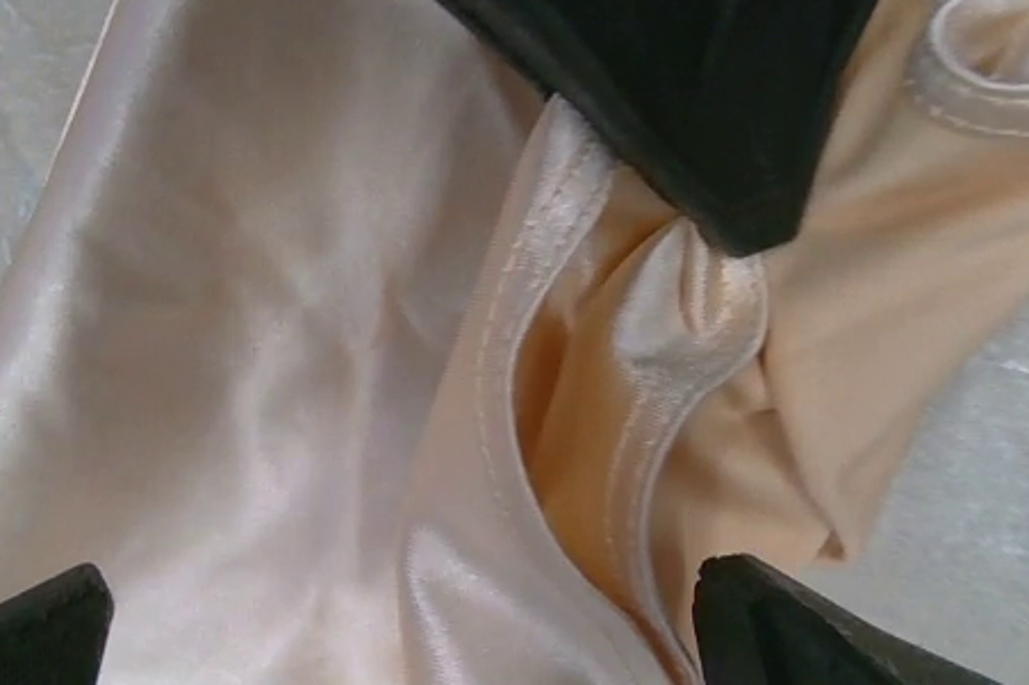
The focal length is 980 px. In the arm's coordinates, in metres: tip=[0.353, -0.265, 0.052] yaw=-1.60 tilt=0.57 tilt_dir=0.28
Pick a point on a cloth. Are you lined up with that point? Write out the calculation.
Cloth: at (390, 392)
Spot straight below the gripper: (423, 564)
Gap right in the image ≈ -0.014 m
Gap up in the image ≈ 0.019 m
Image right, in the arm's axes = (cos(yaw), sin(yaw)) = (cos(-1.60), sin(-1.60)) = (-0.029, -1.000)
Image up, in the arm's axes = (-sin(yaw), cos(yaw)) = (1.000, -0.029)
Move = gap right · image right + gap up · image up = -0.014 · (-0.029, -1.000) + 0.019 · (1.000, -0.029) = (0.019, 0.013) m
Goal = tip + move = (0.353, -0.265) + (0.019, 0.013) = (0.372, -0.252) m
Length of the move = √(0.019² + 0.013²) = 0.023 m
Lined up (within 0.02 m)? 0.023 ≥ 0.02, so no
